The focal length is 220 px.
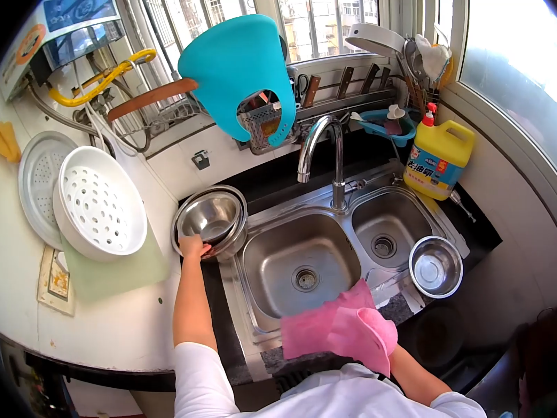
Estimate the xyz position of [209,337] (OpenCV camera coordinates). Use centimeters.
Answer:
(-12.3, 22.2, 31.0)

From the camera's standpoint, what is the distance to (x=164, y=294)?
462mm

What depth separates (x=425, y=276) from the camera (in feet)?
1.681

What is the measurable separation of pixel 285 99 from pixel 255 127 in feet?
0.574

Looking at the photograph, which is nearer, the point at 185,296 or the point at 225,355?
the point at 185,296

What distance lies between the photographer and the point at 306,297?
0.751 meters

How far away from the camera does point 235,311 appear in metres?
0.569

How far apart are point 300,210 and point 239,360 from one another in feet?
1.737

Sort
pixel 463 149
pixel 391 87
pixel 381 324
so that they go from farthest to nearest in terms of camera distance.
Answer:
pixel 391 87 → pixel 463 149 → pixel 381 324

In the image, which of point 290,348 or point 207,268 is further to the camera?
point 207,268

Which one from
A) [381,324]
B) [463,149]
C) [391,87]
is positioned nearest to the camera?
[381,324]

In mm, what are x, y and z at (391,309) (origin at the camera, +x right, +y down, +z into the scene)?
(310, 278, 488)

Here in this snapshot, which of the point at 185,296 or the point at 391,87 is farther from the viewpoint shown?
the point at 391,87

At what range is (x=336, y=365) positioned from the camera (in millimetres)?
450

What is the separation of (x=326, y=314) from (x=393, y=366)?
0.238 m

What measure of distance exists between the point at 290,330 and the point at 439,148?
2.260 ft

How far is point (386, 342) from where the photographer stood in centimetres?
32.3

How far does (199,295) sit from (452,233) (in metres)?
0.778

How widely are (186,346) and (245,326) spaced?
30.4cm

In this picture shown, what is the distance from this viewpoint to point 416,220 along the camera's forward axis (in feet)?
2.237

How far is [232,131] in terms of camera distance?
1.515 ft

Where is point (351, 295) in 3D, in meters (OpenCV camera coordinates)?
(0.200, 0.242, 0.538)

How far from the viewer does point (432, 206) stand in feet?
2.046
